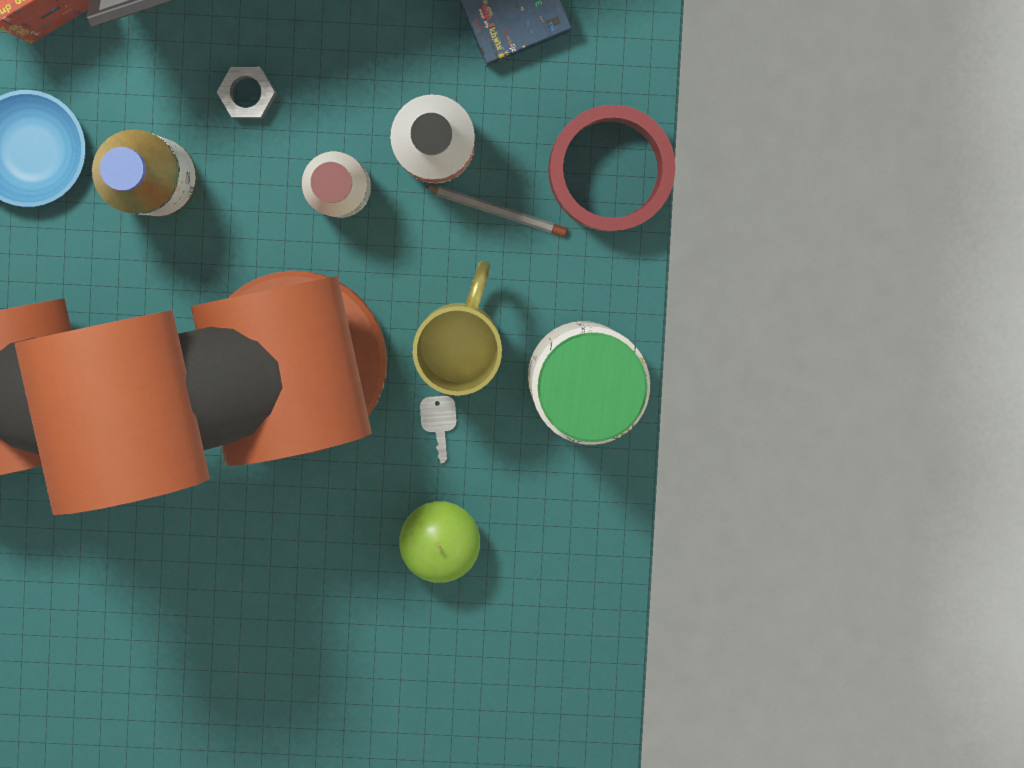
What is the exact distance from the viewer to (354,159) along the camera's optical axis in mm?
1556

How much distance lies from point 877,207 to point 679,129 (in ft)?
0.793

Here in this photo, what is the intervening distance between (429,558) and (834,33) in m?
1.019

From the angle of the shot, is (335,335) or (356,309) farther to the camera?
(356,309)

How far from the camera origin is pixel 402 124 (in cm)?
151.9

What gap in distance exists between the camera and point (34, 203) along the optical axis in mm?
1602

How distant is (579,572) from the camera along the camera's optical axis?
65.03 inches

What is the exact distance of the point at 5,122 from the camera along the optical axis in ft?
5.301

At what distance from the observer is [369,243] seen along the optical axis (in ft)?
5.358

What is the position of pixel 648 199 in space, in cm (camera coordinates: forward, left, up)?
(162.1, -10.6, 14.3)

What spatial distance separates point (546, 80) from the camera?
162.7cm

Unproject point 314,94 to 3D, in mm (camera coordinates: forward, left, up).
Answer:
(1625, 154, 226)

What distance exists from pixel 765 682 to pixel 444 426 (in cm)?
88.8

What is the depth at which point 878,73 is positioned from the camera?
2355mm

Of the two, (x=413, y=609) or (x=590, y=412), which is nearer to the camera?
(x=590, y=412)

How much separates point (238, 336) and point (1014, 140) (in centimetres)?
121.2

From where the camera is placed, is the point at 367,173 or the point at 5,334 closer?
the point at 5,334
